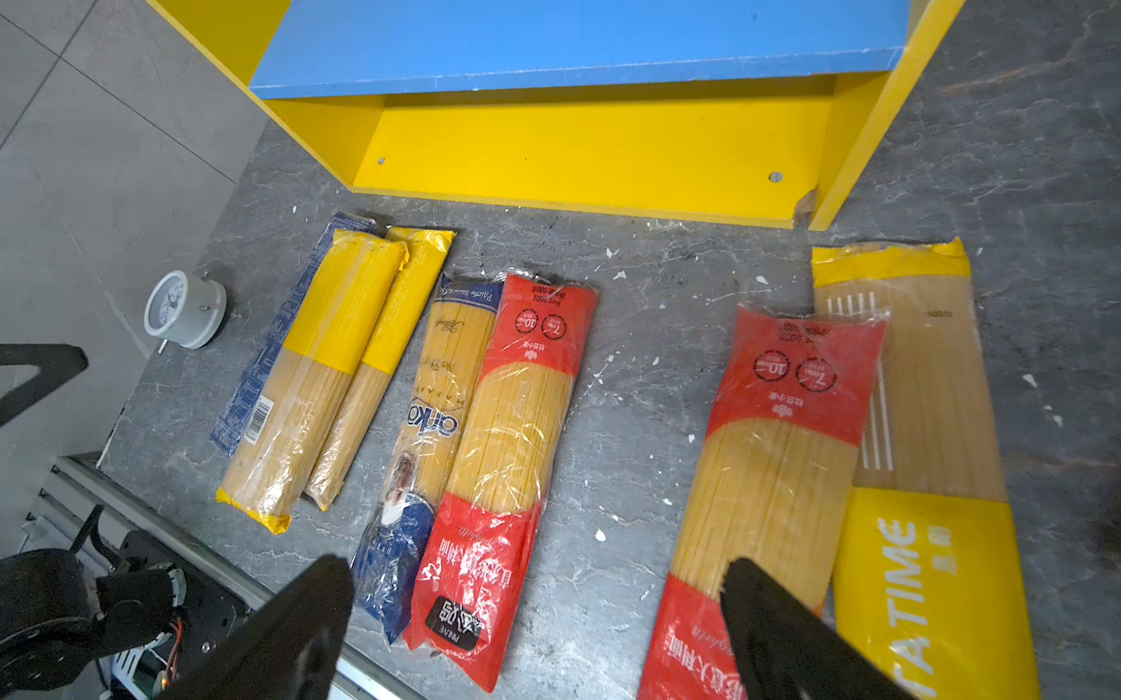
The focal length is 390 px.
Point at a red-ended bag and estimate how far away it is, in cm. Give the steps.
Location: (480, 545)
Opposite edges: (452, 467), (546, 492)
Span in the image = √((546 − 452)² + (492 − 467)²) = 97 px
Actual span ≈ 7.8 cm
Distance from the camera = focal length × actual span / span in the image = 390 × 7.8 / 97 = 31.4 cm
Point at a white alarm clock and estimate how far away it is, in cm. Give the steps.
Location: (184, 310)
Opposite edges: (149, 297), (221, 321)
Span in the image = √((221 − 149)² + (321 − 297)²) = 76 px
Actual span ≈ 9.8 cm
Distance from the camera = focal length × actual span / span in the image = 390 × 9.8 / 76 = 50.3 cm
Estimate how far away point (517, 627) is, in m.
0.30
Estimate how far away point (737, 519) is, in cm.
24.5
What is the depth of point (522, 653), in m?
0.29
